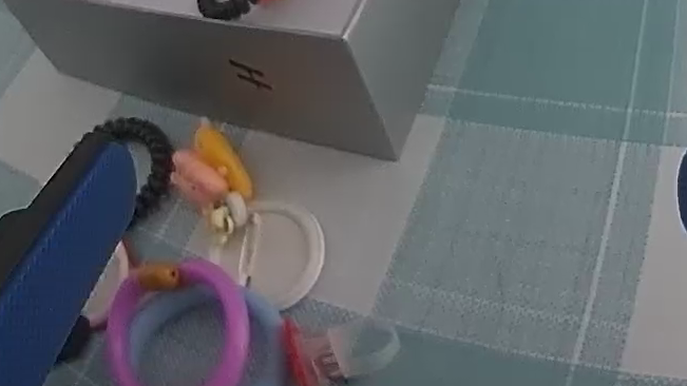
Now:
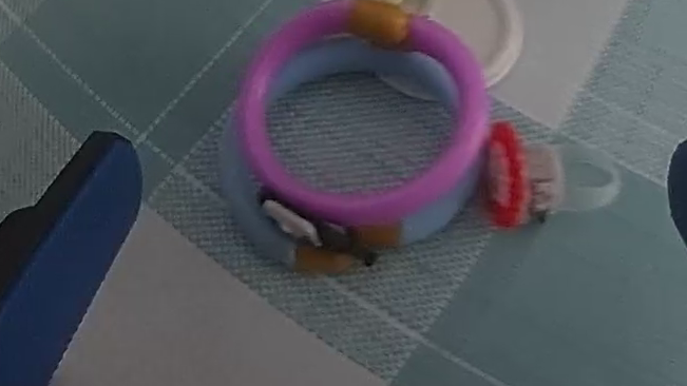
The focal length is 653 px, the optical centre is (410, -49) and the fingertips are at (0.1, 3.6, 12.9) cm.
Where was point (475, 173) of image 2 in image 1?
[280, 361]
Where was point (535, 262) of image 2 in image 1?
out of view
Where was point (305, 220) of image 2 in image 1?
out of view
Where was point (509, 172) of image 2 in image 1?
[294, 355]
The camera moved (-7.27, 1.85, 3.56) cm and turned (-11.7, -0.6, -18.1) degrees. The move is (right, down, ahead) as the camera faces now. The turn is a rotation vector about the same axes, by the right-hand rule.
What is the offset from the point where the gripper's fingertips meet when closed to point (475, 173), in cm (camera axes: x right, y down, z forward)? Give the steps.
In image 1: (280, 361)
Lens distortion: too large to triangulate
Estimated depth ~ 13.1 cm
Right of the camera ~ 1.4 cm
Down from the camera ~ 4.7 cm
From the fingertips = (right, down, depth) - fingertips = (1.4, 4.7, 13.1) - (0.1, 3.6, 12.9) = (1.3, 1.1, 0.2) cm
Is that point where the fingertips would close? maybe
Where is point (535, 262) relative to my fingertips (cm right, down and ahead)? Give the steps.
In image 1: out of view, so can't triangulate
Estimated depth ~ 13.1 cm
Right of the camera ~ 2.8 cm
Down from the camera ~ 6.9 cm
From the fingertips = (right, down, depth) - fingertips = (2.8, 6.9, 13.1) - (0.1, 3.6, 12.9) = (2.7, 3.3, 0.2) cm
Is that point where the fingertips would close? no
